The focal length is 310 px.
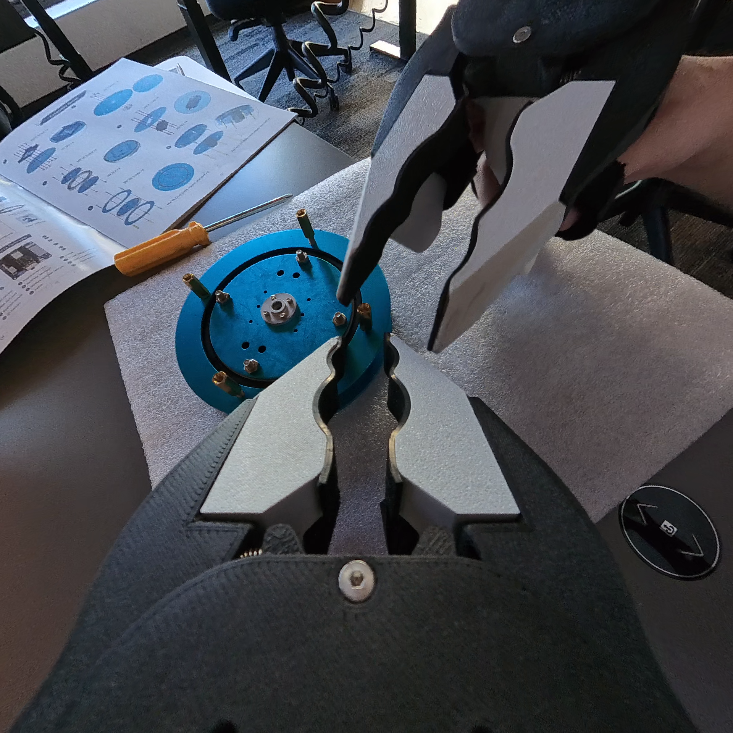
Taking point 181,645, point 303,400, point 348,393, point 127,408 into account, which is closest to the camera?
point 181,645

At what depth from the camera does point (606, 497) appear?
131 mm

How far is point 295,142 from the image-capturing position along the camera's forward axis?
0.290 metres

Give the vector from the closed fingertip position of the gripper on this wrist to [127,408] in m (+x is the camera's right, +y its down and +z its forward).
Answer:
(-0.145, 0.040, 0.034)

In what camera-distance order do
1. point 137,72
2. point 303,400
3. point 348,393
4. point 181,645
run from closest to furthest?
point 181,645
point 303,400
point 348,393
point 137,72

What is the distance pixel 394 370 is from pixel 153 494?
2.91 inches

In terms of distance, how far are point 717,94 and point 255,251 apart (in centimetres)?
21.9

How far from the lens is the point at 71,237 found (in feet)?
0.840

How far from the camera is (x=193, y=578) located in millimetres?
54

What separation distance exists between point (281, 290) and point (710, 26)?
79.1cm

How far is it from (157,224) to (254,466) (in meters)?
0.279

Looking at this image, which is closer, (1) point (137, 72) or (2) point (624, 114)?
(2) point (624, 114)

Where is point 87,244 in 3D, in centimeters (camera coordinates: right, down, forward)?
(-22.8, -10.0, 25.2)

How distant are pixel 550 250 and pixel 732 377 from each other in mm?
107

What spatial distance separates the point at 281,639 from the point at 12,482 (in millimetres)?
235

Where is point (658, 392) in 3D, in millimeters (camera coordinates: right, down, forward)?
(139, 12, 147)

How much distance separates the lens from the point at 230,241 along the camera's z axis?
0.771 feet

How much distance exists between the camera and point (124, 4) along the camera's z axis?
6.501 ft

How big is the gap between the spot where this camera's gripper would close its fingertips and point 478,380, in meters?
0.064

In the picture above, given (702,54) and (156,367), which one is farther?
(702,54)

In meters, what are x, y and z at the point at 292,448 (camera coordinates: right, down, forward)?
(-0.019, 0.021, 0.079)

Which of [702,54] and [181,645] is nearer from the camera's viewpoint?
[181,645]

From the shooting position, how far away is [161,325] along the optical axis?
0.208 meters

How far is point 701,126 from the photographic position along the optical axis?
125 millimetres

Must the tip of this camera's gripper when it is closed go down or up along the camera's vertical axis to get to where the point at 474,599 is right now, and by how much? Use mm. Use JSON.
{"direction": "down", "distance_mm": 51}

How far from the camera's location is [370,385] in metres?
0.168

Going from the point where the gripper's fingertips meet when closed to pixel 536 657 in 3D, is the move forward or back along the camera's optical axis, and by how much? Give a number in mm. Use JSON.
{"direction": "back", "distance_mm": 111}
